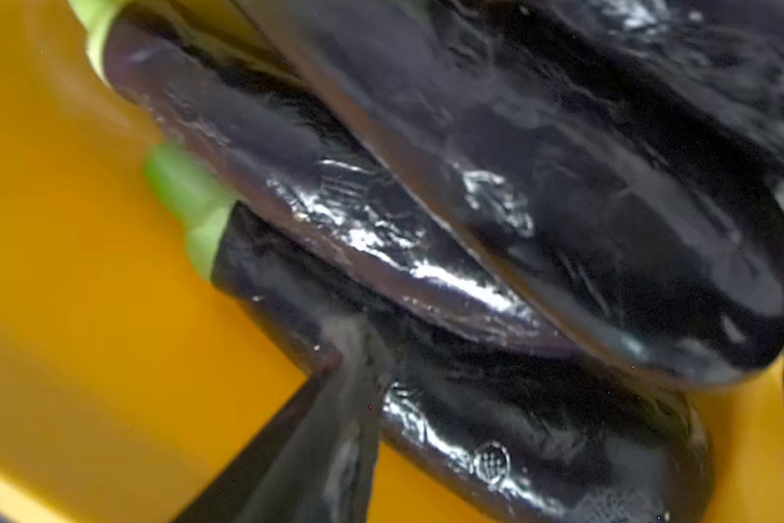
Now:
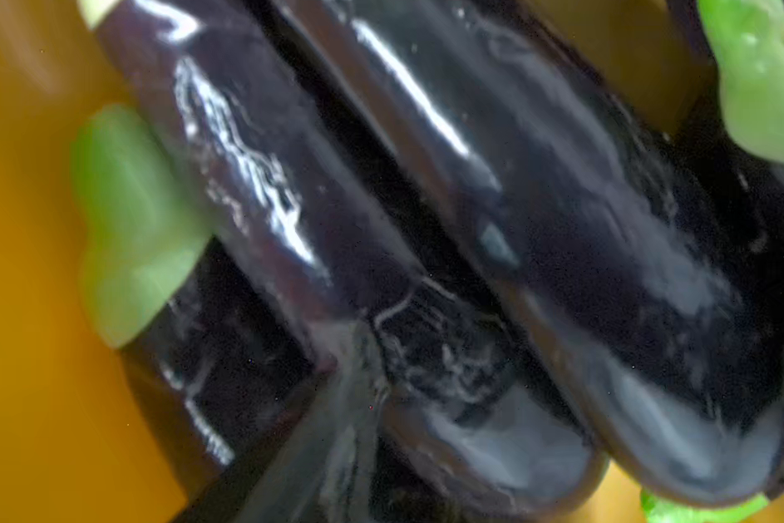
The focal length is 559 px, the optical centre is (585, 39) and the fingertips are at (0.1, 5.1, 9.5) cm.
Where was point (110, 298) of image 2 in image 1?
[197, 249]
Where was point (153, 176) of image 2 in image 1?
[188, 167]
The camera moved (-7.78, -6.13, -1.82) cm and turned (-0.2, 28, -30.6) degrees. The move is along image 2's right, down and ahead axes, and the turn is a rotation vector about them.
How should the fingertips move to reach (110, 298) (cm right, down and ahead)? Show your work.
In image 1: (197, 249)
Lens distortion: small
Without the rotation = (197, 249) rotated by (0.2, -28, 30.6) degrees = (-630, -111)
Disparity in x = -630 - 110 = -740 px
Pixels from centre = -630 - 585 = -1215 px
Depth = (focal length × move right - pixels from centre × move ahead) / disparity = (559 × (-7.78) - (-1215) × (-1.82)) / (-740) = (-4349.02 - 2211.3) / (-740) = -6560.32 / (-740) = 8.9 cm
Right of the camera ≈ -7.5 cm
Down from the camera ≈ 3.8 cm
From the fingertips = (right, down, depth) - fingertips = (-7.5, 3.8, 8.9) - (0.1, 5.1, 9.5) = (-7.6, -1.3, -0.6) cm
Would the fingertips close on that exact spot? no
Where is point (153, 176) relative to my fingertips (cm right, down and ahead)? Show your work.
In image 1: (188, 167)
Lens distortion: small
Without the rotation = (188, 167) rotated by (0.2, -28, 30.6) degrees = (-544, -248)
Disparity in x = -544 - 153 = -697 px
Pixels from centre = -544 - 585 = -1129 px
Depth = (focal length × move right - pixels from centre × move ahead) / disparity = (559 × (-7.78) - (-1129) × (-1.82)) / (-697) = (-4349.02 - 2054.78) / (-697) = -6403.8 / (-697) = 9.2 cm
Right of the camera ≈ -7.1 cm
Down from the camera ≈ 2.1 cm
From the fingertips = (right, down, depth) - fingertips = (-7.1, 2.1, 9.2) - (0.1, 5.1, 9.5) = (-7.2, -3.0, -0.3) cm
Would the fingertips close on that exact spot? no
